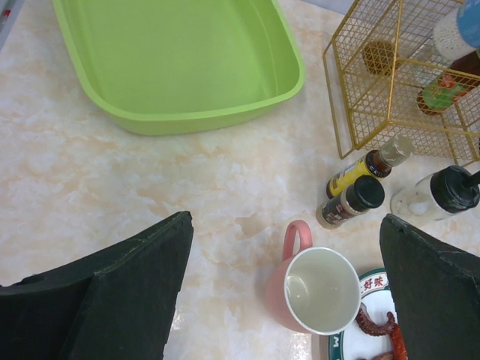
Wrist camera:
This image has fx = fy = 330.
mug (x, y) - 320,288
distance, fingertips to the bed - Bed not visible
